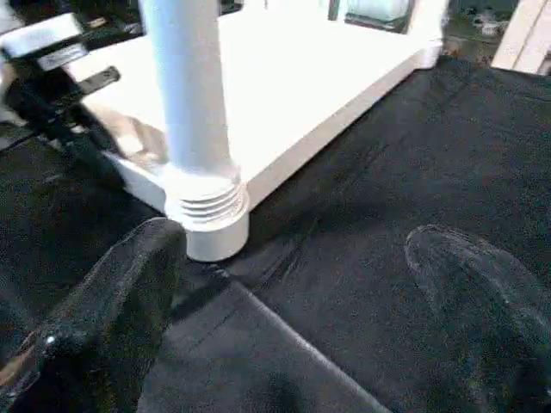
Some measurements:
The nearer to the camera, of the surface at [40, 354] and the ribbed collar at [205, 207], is the surface at [40, 354].
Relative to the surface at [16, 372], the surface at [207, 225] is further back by 6.3 in.
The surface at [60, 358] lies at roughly 2.1 in from the camera.
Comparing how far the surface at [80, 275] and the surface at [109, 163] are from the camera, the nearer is the surface at [80, 275].
